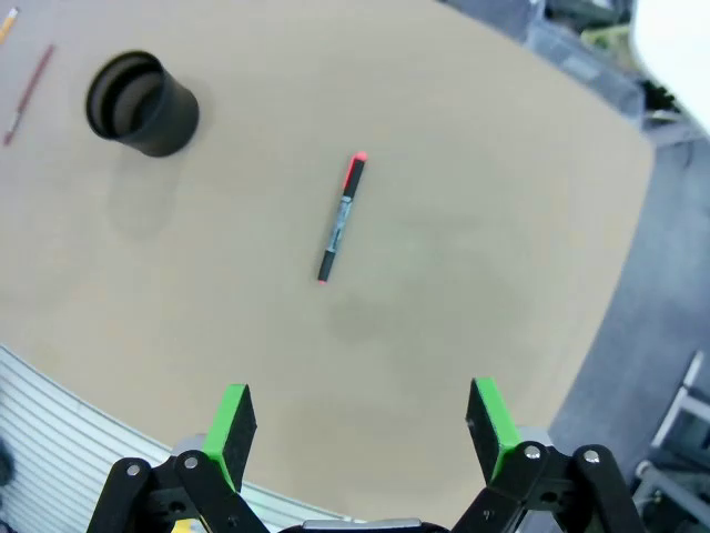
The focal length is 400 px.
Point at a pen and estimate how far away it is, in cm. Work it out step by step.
Position in the image: (358, 160)
Edges: (319, 282), (361, 153)
Size in the image = sqrt((361 - 319)^2 + (282 - 153)^2) = 136 px
Physical size: about 13.3 cm
Depth = focal length * physical size / size in the image = 400 * 13.3 / 136 = 39.1 cm
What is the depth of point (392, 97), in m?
0.386
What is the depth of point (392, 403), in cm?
42.2
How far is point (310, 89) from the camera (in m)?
0.380
